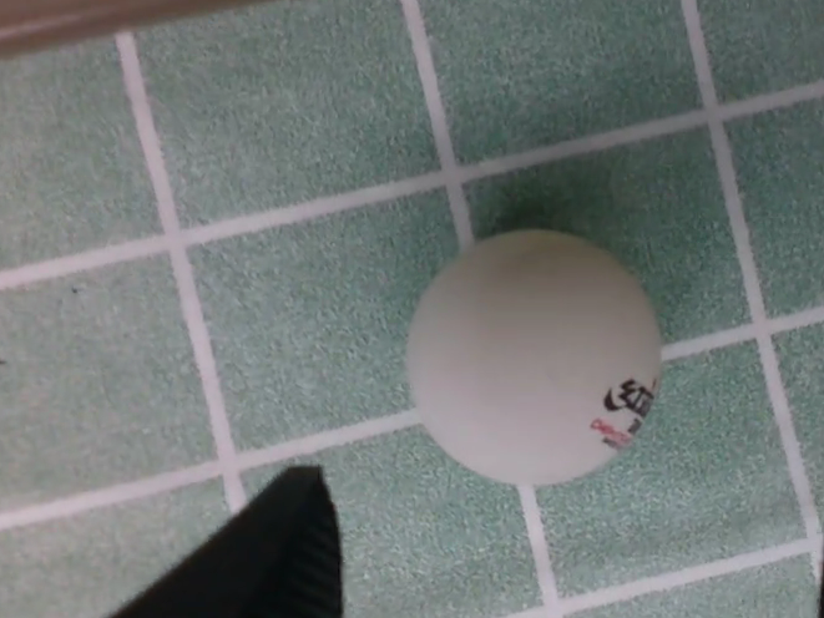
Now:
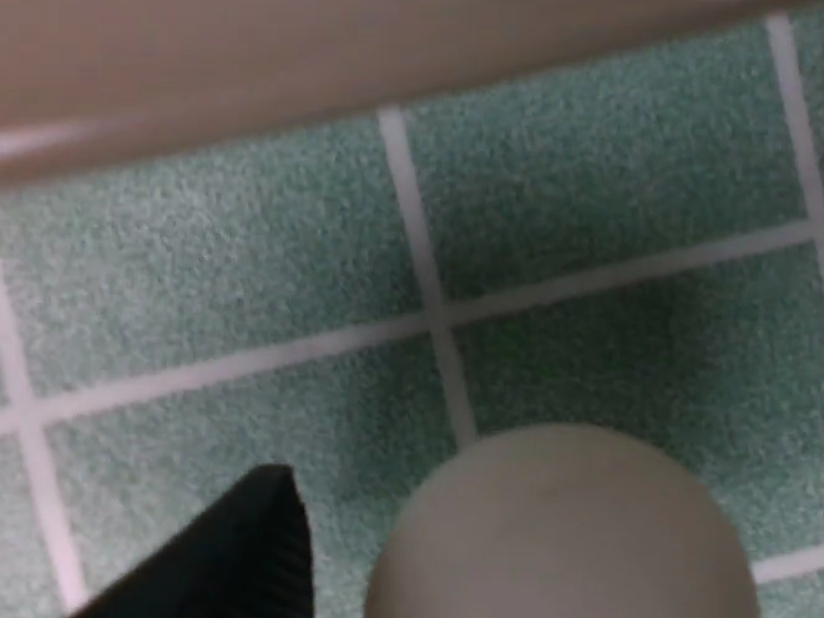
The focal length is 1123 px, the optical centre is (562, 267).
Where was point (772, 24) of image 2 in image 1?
out of view
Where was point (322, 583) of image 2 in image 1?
[371, 357]
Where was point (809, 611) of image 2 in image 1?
[705, 377]
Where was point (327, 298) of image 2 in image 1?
[376, 163]
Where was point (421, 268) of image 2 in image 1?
[440, 143]
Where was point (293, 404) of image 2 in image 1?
[354, 234]
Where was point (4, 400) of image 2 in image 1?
[159, 230]
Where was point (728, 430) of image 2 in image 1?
[650, 253]
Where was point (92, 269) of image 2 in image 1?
[218, 142]
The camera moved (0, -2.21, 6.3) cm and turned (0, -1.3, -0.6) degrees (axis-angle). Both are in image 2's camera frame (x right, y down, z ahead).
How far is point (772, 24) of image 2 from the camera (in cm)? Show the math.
Same point in image 1: out of view, so can't triangulate
Depth by eye ≈ 13.7 cm
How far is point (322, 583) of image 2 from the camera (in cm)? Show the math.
Same point in image 1: (371, 357)
Lens distortion: small
With the camera's turn undone = (371, 357) rotated by (0, 1.3, 0.6) degrees = (396, 355)
Disparity in y = 355 − 583 = -228 px
Pixels from centre = 355 − 267 = 88 px
Depth = (focal length × move down − pixels from centre × move ahead) ÷ disparity = (1123 × (-2.21) − 88 × 6.3) ÷ (-228) = (-2481.83 − 554.4) ÷ (-228) = -3036.23 ÷ (-228) = 13.3 cm
